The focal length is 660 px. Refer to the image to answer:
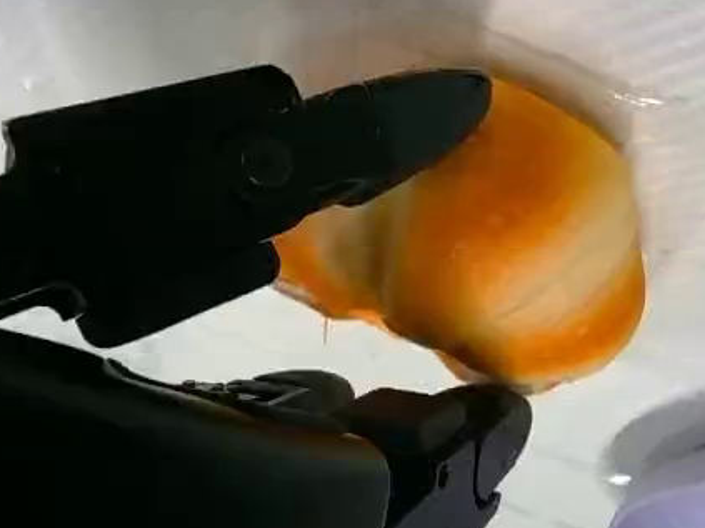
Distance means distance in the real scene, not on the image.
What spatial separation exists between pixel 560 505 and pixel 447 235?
230 millimetres

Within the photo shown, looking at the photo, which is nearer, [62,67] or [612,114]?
[612,114]

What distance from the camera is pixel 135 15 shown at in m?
0.161

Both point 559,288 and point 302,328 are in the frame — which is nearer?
point 559,288

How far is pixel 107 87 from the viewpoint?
0.601 feet

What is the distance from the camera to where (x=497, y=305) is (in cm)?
12.7

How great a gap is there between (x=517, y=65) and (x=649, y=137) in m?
0.031

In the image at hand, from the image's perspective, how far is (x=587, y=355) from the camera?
0.135 m

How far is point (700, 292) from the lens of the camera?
161mm

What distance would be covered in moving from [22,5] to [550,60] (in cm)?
13.1

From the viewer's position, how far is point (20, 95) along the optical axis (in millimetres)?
201

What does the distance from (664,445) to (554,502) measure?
9.1 cm

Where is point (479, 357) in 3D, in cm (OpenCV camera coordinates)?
(2.5, 1.9, 12.9)

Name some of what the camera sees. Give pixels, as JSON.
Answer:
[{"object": "bread", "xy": [510, 257]}]

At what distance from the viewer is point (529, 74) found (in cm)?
13.3

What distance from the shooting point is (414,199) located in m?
0.127

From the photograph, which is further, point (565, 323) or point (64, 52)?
point (64, 52)

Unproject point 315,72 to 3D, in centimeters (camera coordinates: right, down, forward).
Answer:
(-0.8, -4.4, 15.4)
